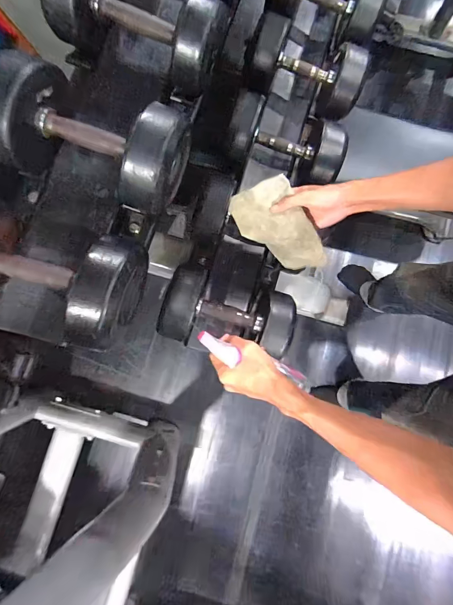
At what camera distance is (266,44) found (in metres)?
0.683

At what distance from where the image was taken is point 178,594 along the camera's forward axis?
4.566 feet

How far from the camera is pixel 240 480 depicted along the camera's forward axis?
1.379 meters

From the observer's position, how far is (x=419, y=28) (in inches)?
48.77

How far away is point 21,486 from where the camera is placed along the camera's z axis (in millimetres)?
1463

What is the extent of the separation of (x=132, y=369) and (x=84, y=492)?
0.453 meters

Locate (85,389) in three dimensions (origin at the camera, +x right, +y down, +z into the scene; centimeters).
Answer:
(-50.9, 29.5, 134.0)

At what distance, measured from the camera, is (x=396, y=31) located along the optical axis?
4.080ft

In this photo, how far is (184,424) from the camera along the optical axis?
138.8cm

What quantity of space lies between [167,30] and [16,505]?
1.610 m

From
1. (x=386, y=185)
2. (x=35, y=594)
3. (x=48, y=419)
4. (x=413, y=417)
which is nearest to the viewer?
(x=386, y=185)

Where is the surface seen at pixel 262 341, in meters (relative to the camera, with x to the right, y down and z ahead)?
(0.077, 0.071, 0.712)

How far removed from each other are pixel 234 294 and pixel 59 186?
0.442 metres

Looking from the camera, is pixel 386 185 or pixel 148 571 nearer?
pixel 386 185

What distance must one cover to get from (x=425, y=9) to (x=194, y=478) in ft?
7.449

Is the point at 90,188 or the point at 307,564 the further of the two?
the point at 307,564

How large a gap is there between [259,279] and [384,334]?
2.720 ft

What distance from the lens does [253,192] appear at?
1.597ft

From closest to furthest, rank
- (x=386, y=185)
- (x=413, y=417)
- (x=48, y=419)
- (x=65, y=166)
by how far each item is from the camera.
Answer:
1. (x=386, y=185)
2. (x=65, y=166)
3. (x=413, y=417)
4. (x=48, y=419)

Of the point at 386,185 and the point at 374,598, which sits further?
the point at 374,598

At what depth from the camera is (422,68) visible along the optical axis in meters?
1.316

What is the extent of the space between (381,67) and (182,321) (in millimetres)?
1511

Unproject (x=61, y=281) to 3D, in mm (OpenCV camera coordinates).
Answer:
(-226, -36, 479)
